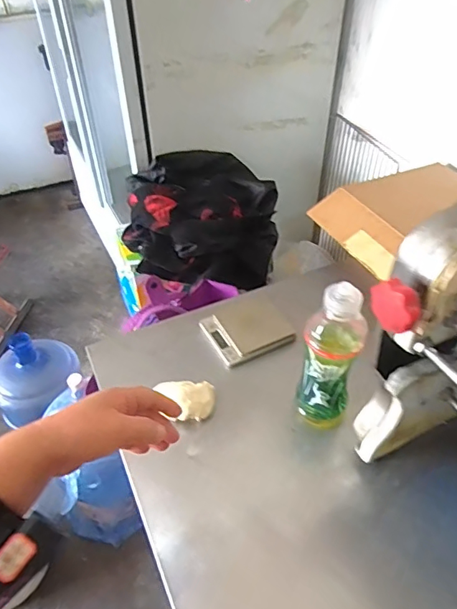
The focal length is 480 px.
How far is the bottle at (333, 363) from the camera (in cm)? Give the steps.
Edge pixels: (351, 283), (309, 424)
Real size ≈ 18.3 cm
Apparent size = sqrt((351 - 309)^2 + (424 - 283)^2) = 147 px
Distance = focal length * real size / apparent size = 480 * 18.3 / 147 = 59.8 cm
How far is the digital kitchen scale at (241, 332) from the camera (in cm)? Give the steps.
Edge pixels: (210, 344), (281, 313)
Real size ≈ 12.4 cm
Apparent size = sqrt((281 - 210)^2 + (344 - 313)^2) = 77 px
Distance = focal length * real size / apparent size = 480 * 12.4 / 77 = 77.3 cm
